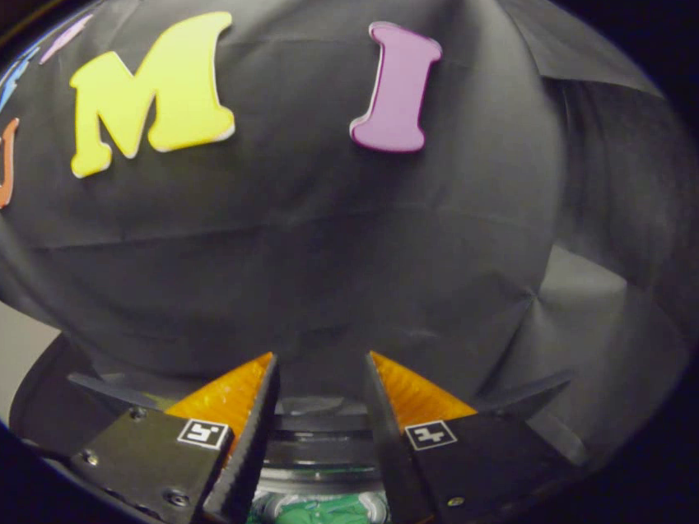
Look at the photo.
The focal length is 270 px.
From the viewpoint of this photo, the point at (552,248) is 16 inches away.
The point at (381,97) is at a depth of 13 inches.
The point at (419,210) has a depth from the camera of 17 inches.
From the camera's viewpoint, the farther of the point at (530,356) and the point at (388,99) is the point at (530,356).
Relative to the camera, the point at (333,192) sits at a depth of 16 inches.
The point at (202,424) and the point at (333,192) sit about 16 inches from each other.
